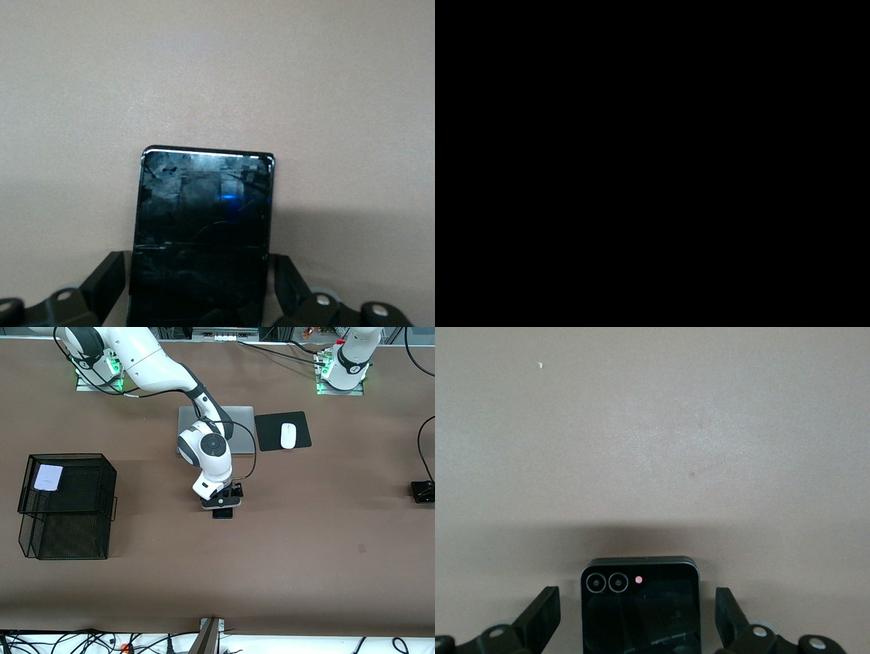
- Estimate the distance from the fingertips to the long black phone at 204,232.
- The Euclidean distance from the gripper fingertips to the long black phone at 204,232 is 3.6 cm.
